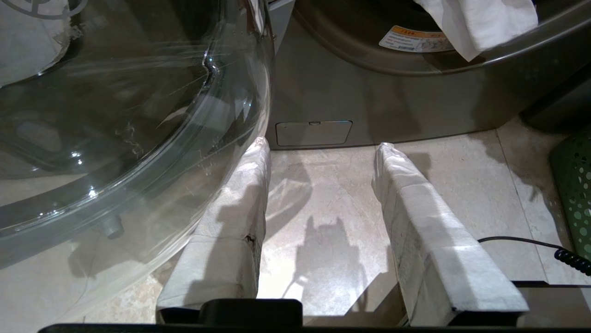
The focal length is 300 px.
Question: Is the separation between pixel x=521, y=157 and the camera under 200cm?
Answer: yep

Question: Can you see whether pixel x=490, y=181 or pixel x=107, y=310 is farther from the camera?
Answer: pixel x=490, y=181

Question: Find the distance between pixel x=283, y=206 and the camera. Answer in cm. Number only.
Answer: 70.3

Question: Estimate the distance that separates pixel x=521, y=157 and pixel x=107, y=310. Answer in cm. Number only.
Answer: 102.6

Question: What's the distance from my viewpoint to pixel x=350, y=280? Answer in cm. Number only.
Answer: 64.4

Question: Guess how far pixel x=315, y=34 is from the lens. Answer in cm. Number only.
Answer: 40.7

